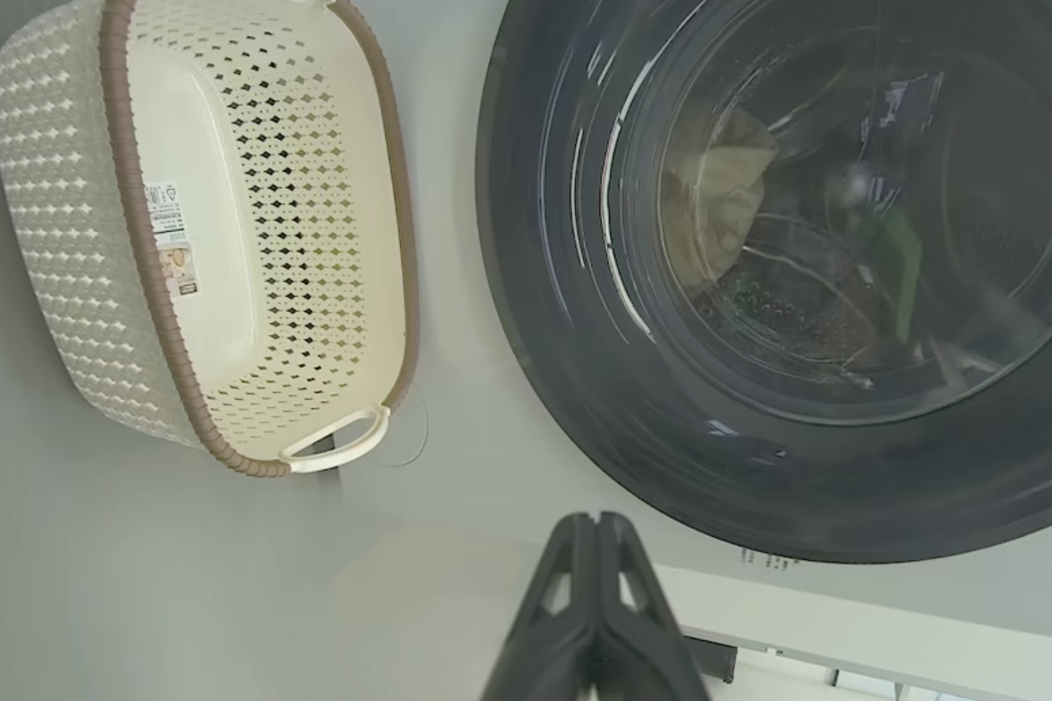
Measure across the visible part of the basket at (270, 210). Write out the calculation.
Actual size ≈ 23.8 cm
Edge pixels: (21, 246), (406, 191)
Size in the image = √((406 − 21)² + (246 − 191)²) = 389 px
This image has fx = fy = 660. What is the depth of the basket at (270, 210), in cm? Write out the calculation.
Depth = focal length × actual size ÷ size in the image = 660 × 23.8 ÷ 389 = 40.4 cm
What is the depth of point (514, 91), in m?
0.41
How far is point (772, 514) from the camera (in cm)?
46.2
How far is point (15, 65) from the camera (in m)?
0.30
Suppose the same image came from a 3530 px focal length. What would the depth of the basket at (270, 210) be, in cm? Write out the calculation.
Depth = focal length × actual size ÷ size in the image = 3530 × 23.8 ÷ 389 = 216.0 cm
